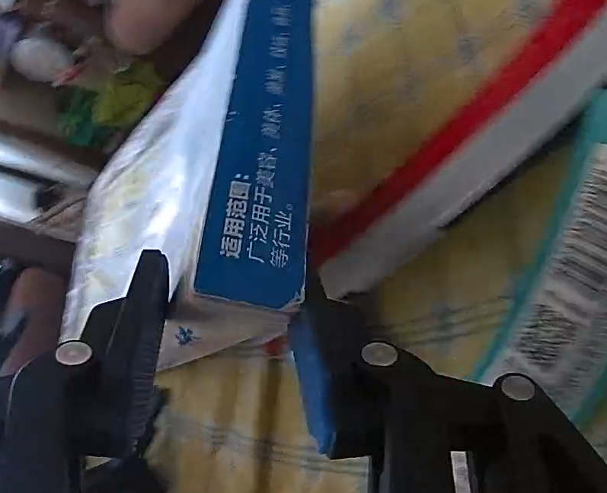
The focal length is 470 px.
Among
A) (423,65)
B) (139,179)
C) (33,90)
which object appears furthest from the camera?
(33,90)

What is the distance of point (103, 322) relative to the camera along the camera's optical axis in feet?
0.30

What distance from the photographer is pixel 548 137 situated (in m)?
0.11

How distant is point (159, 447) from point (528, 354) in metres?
0.24

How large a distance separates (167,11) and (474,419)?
101.3 centimetres

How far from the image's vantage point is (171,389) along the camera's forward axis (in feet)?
0.91

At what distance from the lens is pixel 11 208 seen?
4.971 ft

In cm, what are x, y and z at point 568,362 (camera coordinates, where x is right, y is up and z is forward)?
(5.9, -2.8, 9.0)

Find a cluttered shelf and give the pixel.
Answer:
[43, 4]

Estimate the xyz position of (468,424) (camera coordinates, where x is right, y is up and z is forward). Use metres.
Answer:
(0.030, -0.032, 0.076)

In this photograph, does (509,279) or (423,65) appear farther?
(423,65)

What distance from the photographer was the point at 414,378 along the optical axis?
0.269 ft

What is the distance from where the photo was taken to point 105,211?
520 mm

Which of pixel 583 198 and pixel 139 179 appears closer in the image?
pixel 583 198

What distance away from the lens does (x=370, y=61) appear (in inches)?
7.89

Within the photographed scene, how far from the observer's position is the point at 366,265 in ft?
0.51

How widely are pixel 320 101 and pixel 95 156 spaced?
1.36m

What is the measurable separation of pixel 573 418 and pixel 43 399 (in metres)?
0.11
